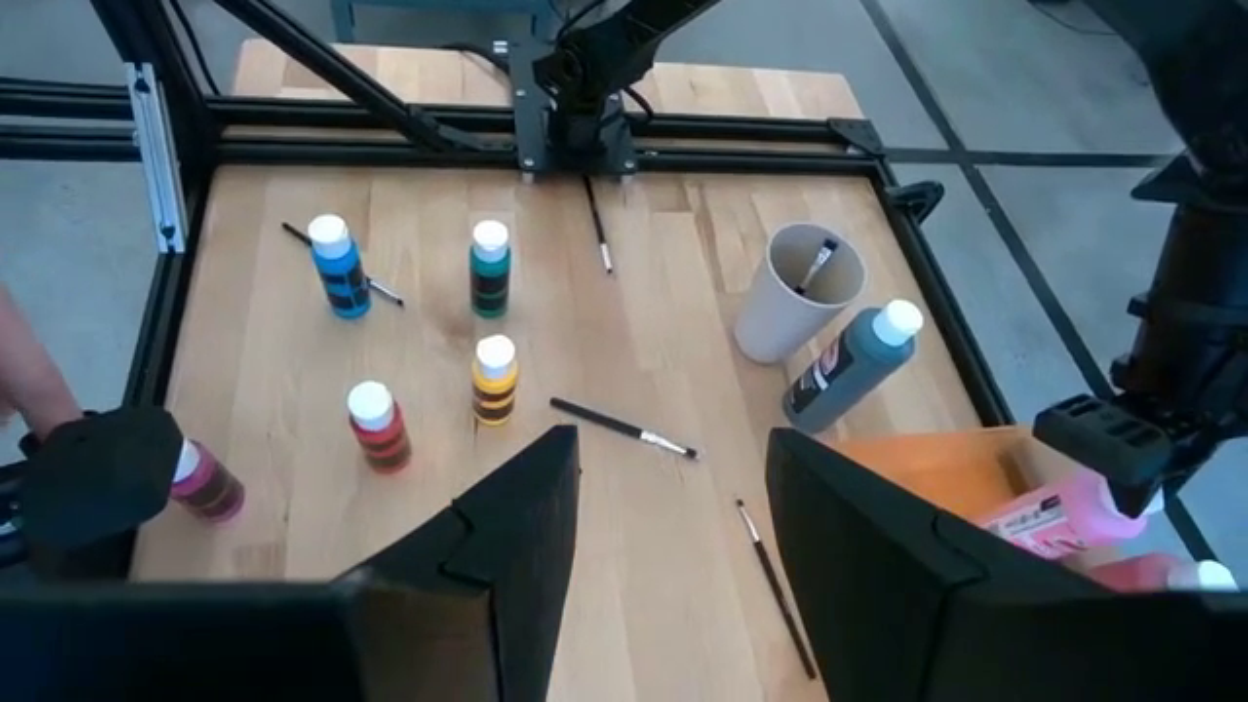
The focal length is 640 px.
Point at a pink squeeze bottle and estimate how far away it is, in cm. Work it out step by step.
Pixel: (1063, 519)
Edges: (1062, 479), (1082, 551)
Span in pixels = sqrt((1082 - 1062)^2 + (551 - 479)^2) = 75 px
Real span ≈ 5.1 cm
Depth = focal length * real span / span in pixels = 640 * 5.1 / 75 = 43.5 cm
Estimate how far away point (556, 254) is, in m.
0.63
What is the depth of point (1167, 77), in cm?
29.8
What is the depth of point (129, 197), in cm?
151.6
